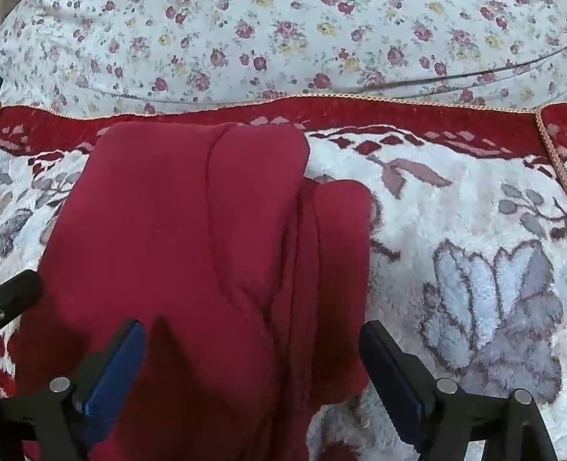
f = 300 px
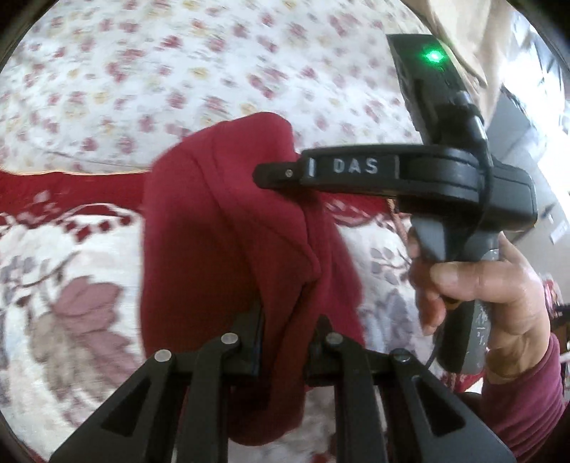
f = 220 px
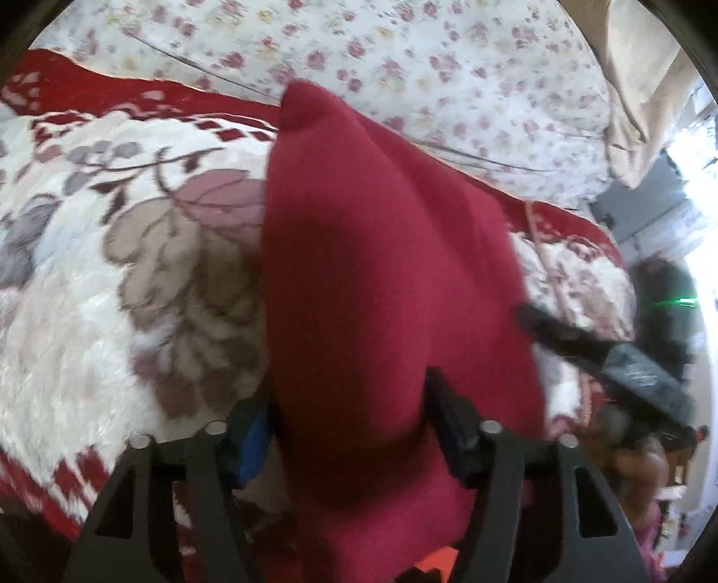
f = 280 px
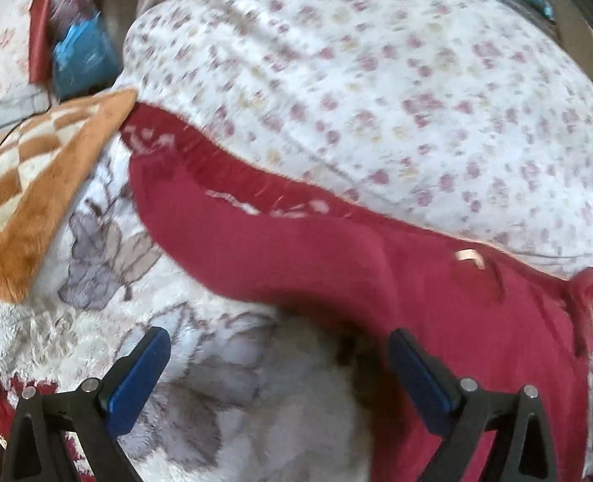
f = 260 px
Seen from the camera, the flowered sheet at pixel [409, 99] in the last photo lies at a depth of 349 mm.
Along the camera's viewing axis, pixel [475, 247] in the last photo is 350 mm out.
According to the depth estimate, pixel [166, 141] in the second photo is 295 mm from the camera.
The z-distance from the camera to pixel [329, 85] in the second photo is 355 mm.
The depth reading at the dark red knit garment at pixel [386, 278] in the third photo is 100 mm.
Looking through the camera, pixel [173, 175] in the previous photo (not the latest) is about 157 mm away.
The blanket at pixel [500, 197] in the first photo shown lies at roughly 230 mm from the camera.
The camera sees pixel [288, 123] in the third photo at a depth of 117 mm.
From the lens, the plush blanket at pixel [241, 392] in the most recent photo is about 142 mm away.
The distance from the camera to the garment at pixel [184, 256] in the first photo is 141 mm.
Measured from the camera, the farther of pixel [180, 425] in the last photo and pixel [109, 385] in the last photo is pixel [180, 425] in the last photo.
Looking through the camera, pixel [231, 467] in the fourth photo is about 106 mm away.
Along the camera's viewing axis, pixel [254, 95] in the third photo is 285 mm out.
